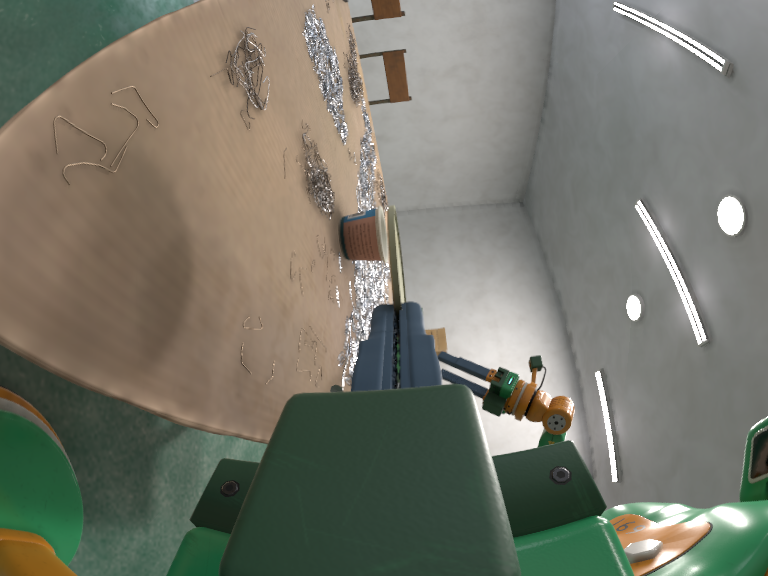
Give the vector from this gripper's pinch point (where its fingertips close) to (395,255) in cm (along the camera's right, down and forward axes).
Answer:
(-0.2, -3.2, -1.2)

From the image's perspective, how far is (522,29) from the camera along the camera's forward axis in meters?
2.451

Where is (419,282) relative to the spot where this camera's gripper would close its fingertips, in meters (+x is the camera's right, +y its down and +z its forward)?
(0.481, -0.091, 4.153)

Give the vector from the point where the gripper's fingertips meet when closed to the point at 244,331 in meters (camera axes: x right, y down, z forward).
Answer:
(-0.103, 0.014, 0.032)

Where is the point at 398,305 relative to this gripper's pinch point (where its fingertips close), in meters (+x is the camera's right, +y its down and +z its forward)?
(0.000, -0.007, -0.012)

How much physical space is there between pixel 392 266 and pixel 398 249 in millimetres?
76

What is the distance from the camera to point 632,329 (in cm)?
218.8

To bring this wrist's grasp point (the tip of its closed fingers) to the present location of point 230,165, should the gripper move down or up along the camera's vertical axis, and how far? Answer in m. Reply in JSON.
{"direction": "up", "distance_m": 0.101}

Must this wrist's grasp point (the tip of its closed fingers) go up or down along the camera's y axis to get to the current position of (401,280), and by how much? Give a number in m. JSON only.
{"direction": "up", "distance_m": 0.021}

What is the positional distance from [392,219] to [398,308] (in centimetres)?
4.9

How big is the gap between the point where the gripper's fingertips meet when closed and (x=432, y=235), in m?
4.680

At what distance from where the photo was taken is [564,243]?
3.513m

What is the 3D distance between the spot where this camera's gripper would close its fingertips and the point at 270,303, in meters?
0.126

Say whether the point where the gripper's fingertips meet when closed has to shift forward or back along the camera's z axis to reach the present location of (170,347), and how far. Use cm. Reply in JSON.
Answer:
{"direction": "back", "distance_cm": 4.1}

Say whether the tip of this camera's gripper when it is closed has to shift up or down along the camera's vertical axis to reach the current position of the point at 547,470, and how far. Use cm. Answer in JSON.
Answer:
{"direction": "down", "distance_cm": 2.0}

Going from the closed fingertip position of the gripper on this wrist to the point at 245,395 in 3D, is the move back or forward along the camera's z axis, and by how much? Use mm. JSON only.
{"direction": "forward", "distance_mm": 21}

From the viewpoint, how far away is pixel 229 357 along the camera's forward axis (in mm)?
178

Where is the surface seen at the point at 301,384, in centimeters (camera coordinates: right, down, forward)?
(-8.0, 9.3, 28.9)

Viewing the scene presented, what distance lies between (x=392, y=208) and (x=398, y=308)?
6.1 cm

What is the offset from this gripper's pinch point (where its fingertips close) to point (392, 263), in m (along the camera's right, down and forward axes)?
(-0.003, -0.028, -0.013)
